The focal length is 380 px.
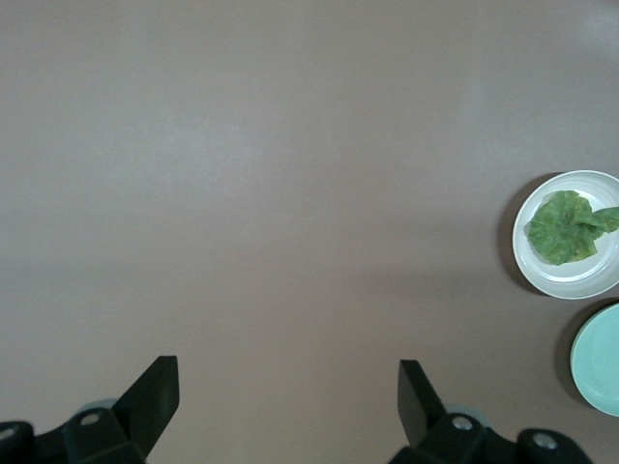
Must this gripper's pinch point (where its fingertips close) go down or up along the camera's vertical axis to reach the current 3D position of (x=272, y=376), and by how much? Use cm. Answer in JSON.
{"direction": "down", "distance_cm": 17.3}

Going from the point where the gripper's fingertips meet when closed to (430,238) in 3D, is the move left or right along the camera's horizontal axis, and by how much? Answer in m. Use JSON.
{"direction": "right", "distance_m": 0.198}

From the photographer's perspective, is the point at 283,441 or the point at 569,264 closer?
the point at 569,264

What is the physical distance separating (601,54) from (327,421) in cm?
71.9

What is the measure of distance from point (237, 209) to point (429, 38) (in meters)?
0.390

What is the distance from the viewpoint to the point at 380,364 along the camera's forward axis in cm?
62.2

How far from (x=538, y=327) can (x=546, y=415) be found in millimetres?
158

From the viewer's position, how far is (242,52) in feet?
1.841

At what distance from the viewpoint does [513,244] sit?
57.2 centimetres

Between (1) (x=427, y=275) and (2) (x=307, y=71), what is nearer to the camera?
(2) (x=307, y=71)

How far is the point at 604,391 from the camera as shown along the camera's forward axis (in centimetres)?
61.0

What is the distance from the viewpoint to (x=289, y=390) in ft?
2.068

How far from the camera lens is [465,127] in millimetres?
571

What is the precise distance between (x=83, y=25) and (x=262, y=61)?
0.274m

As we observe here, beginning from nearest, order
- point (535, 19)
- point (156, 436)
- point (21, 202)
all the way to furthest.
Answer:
point (156, 436) → point (535, 19) → point (21, 202)

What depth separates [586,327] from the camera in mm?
588

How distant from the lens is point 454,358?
0.619 metres

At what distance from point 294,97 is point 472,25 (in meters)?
0.284

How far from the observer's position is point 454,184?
22.92 inches

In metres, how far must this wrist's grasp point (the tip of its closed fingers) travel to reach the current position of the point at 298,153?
0.457

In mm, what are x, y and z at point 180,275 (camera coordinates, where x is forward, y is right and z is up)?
(607, -214, -63)

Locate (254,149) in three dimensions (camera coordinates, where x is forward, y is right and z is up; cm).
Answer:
(57.9, -8.9, 13.4)

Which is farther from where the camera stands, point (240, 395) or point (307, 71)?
point (240, 395)

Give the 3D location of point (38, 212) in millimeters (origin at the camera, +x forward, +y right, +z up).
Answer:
(596, -440, 39)

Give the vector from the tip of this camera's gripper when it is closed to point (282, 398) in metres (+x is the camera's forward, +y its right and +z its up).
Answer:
(0.468, -0.040, -0.213)

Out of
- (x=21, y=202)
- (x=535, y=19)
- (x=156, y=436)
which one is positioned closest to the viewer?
(x=156, y=436)

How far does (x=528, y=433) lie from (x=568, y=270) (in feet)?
1.962
